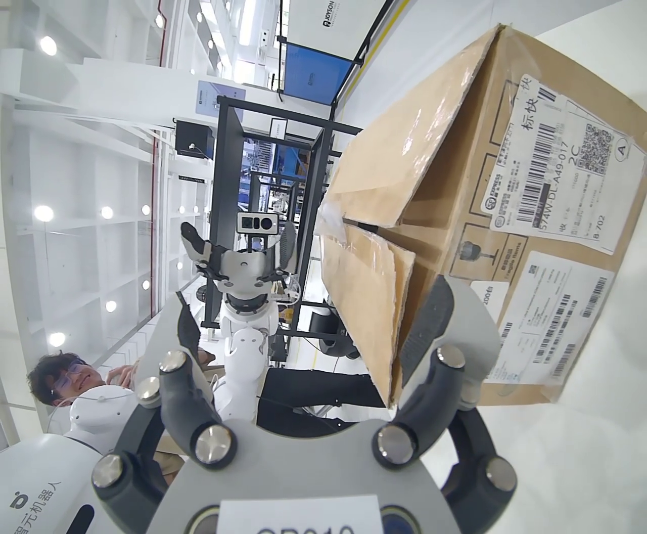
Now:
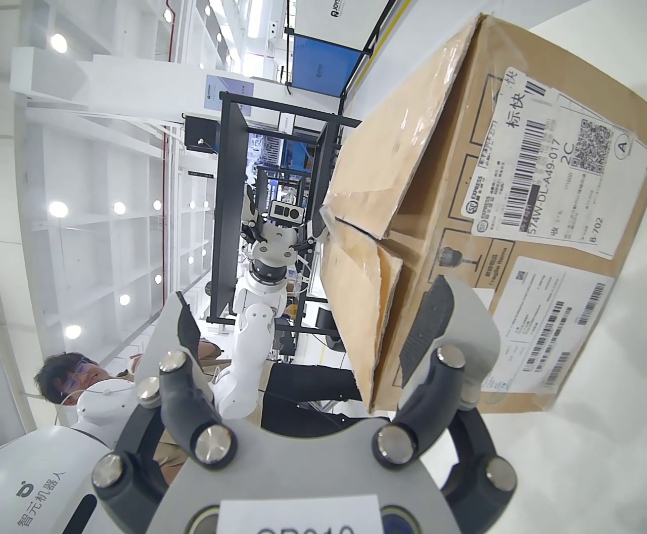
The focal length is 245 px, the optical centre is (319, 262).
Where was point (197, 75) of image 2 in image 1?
[189, 80]
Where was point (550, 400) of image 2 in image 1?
[557, 391]
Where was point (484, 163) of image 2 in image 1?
[502, 161]
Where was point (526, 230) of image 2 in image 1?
[538, 226]
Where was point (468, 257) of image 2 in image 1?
[486, 251]
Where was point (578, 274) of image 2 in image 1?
[583, 268]
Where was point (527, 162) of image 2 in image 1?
[539, 162]
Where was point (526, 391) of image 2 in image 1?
[535, 383]
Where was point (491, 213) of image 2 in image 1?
[507, 209]
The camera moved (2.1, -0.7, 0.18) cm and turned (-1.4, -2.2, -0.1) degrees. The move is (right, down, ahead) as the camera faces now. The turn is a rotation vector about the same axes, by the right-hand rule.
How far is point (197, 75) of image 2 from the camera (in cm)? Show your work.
In image 1: (189, 80)
Lens distortion: too large to triangulate
Depth ≈ 298.8 cm
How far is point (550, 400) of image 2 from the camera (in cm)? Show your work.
In image 1: (557, 391)
Lens distortion: too large to triangulate
Depth ≈ 18.7 cm
